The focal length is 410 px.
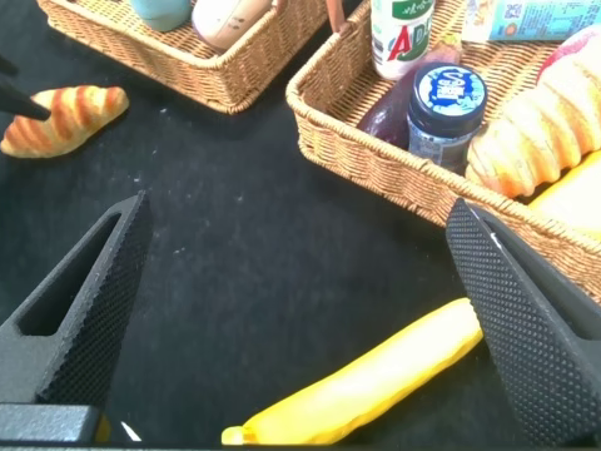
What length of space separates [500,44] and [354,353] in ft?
1.06

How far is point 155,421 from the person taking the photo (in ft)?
0.98

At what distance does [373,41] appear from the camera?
37.6 centimetres

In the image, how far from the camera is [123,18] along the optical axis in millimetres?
529

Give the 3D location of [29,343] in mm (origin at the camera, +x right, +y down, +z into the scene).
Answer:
(-52, 23, 74)

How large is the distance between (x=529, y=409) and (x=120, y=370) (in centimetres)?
31.8

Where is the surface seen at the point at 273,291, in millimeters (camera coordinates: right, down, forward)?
(-23, 54, 335)

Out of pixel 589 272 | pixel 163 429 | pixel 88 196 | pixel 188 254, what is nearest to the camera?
pixel 589 272

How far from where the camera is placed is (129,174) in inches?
16.33

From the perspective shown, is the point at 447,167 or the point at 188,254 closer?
the point at 447,167

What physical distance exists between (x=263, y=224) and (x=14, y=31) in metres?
0.54

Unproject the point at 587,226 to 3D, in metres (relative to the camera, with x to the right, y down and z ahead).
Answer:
(0.175, 0.001, 0.261)

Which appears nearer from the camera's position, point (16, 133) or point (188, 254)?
point (188, 254)

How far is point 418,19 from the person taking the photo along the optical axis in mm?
343

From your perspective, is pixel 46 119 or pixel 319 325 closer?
pixel 319 325

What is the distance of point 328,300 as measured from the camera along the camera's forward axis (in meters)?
0.32

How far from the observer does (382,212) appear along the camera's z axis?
1.146ft

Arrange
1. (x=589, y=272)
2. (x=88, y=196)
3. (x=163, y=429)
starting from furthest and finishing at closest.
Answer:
(x=88, y=196)
(x=163, y=429)
(x=589, y=272)

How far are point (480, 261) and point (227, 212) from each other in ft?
0.97

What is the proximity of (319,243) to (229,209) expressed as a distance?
0.304 feet

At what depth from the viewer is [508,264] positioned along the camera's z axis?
0.09 metres

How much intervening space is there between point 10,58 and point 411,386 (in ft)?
2.15

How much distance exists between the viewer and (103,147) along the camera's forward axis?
1.438ft
